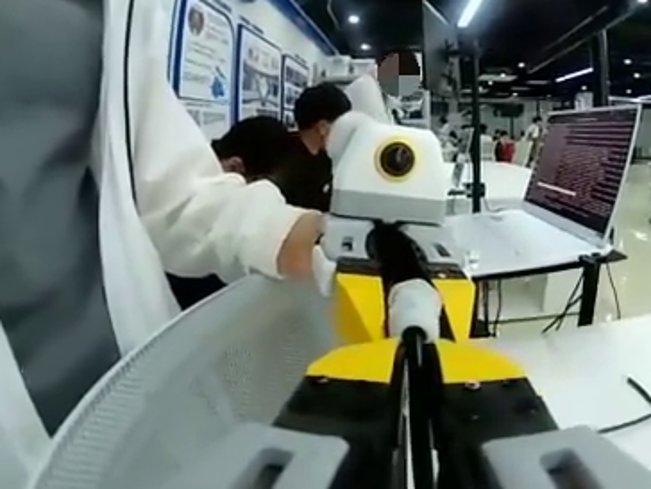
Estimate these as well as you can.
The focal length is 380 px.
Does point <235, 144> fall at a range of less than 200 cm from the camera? Yep
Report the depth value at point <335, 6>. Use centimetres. 365.7 cm
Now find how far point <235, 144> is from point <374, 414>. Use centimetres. 91.2 cm
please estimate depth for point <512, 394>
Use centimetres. 8.1 cm
